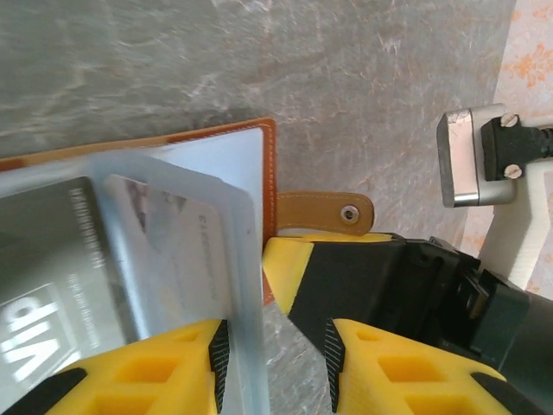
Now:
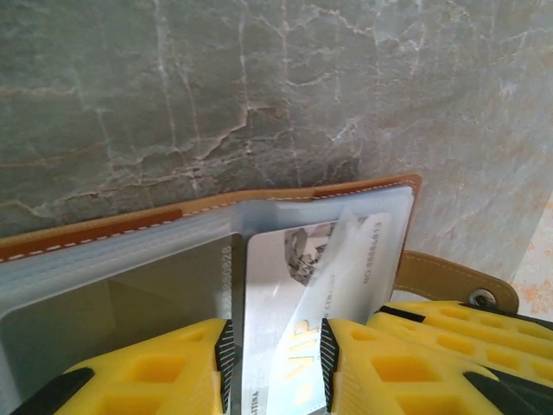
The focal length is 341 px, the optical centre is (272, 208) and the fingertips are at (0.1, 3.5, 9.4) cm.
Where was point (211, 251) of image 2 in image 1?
[57, 192]
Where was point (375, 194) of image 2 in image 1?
[227, 136]
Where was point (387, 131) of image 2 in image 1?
[254, 86]
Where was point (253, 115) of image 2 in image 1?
[89, 74]
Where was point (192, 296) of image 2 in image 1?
[45, 234]
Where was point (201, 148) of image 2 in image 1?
[38, 105]
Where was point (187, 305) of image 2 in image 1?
[43, 244]
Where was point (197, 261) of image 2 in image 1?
[43, 201]
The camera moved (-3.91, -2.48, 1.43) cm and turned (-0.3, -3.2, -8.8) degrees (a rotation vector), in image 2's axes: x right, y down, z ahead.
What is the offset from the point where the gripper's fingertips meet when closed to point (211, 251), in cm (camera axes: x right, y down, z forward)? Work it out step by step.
In image 1: (57, 192)
Lens distortion: small
With the camera's turn undone = (57, 192) rotated by (0.3, 3.2, 8.8) degrees = (87, 161)
Parallax in x = 87 − 211 = -124 px
Pixels from centre = 87 − 272 = -185 px
Depth = (focal length × move right − pixels from centre × move ahead) / parallax = (341 × (-3.91) − (-185) × 1.43) / (-124) = (-1333.31 − (-264.55)) / (-124) = -1068.76 / (-124) = 8.6 cm
Right of the camera = (x − centre x) × depth / focal length = (211 − 272) × 8.6 / 341 = -1.5 cm
Down from the camera = (y − centre y) × depth / focal length = (251 − 208) × 8.6 / 341 = 1.1 cm
From the fingertips = (right, down, depth) − fingertips = (-1.5, 1.1, 8.6) − (0.1, 3.5, 9.4) = (-1.6, -2.4, -0.8) cm
Between the fingers? no
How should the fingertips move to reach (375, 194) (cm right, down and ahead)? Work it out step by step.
In image 1: (227, 136)
Lens distortion: small
With the camera's turn undone = (227, 136) rotated by (0.3, 3.2, 8.8) degrees = (258, 130)
Parallax in x = 258 − 375 = -117 px
Pixels from centre = 258 − 272 = -14 px
Depth = (focal length × move right − pixels from centre × move ahead) / parallax = (341 × (-3.91) − (-14) × 1.43) / (-117) = (-1333.31 − (-20.02)) / (-117) = -1313.29 / (-117) = 11.2 cm
Right of the camera = (x − centre x) × depth / focal length = (375 − 272) × 11.2 / 341 = 3.4 cm
Down from the camera = (y − centre y) × depth / focal length = (194 − 208) × 11.2 / 341 = -0.5 cm
From the fingertips = (right, down, depth) − fingertips = (3.4, -0.5, 11.2) − (0.1, 3.5, 9.4) = (3.3, -4.0, 1.8) cm
Between the fingers? no
